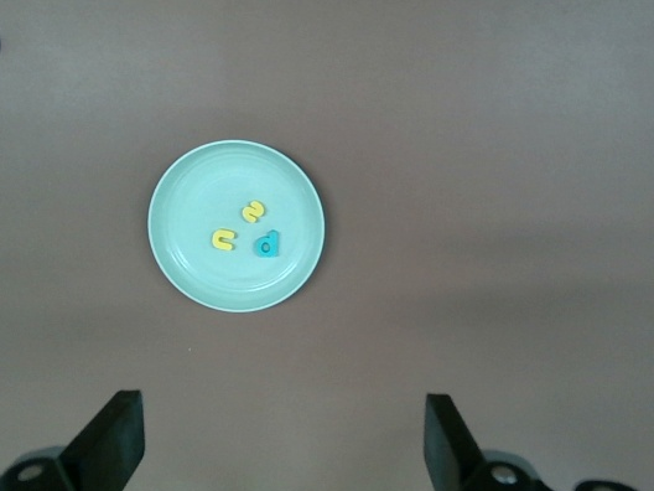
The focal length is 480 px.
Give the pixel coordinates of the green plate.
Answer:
[200,196]

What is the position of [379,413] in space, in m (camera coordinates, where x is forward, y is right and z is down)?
(0.627, 0.068, 0.217)

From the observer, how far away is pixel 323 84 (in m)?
0.53

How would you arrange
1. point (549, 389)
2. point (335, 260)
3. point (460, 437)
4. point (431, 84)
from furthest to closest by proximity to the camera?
point (549, 389)
point (335, 260)
point (431, 84)
point (460, 437)

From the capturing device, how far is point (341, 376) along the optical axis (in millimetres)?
614

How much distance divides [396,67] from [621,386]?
0.49m

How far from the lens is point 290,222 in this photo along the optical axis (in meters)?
0.56

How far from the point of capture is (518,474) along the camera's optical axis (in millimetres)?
104

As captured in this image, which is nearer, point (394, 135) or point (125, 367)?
point (394, 135)

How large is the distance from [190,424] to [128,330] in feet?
0.49

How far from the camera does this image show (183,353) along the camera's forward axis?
0.60 metres

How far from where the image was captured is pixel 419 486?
2.147ft

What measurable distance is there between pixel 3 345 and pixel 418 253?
52.9 centimetres

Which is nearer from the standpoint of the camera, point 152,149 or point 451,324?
point 152,149

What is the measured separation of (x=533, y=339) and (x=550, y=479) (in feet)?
0.68

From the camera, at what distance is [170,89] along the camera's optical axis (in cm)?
52.8

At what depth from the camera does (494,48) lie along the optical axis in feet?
1.72

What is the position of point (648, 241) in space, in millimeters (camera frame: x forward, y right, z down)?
(581, 389, -6)
